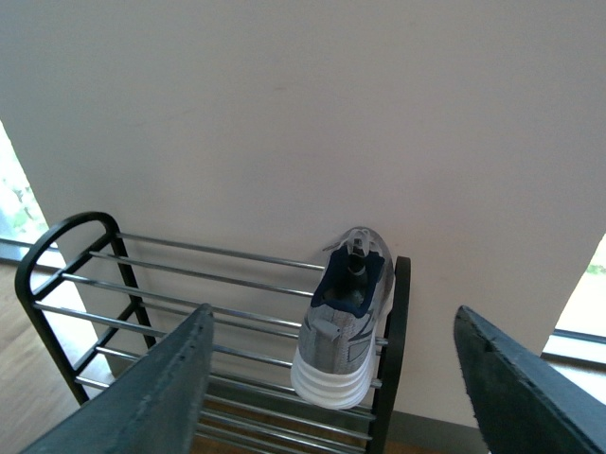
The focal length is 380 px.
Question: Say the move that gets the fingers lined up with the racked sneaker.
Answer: Right by 3cm, down by 17cm

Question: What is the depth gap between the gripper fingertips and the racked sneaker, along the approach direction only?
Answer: 18cm

